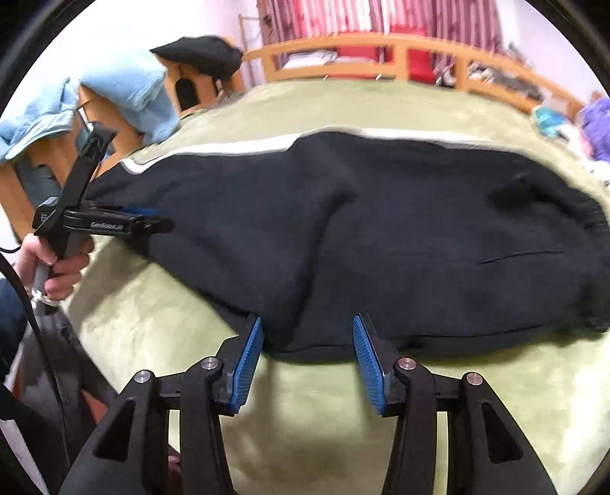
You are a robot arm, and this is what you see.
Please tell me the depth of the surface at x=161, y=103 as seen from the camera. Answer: 600mm
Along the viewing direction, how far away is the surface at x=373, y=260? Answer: 153mm
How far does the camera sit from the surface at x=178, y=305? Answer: 171mm
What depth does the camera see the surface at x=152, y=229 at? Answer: 218mm
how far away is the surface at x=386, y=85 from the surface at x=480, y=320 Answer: 947mm
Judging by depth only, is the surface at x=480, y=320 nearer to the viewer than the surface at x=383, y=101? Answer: yep
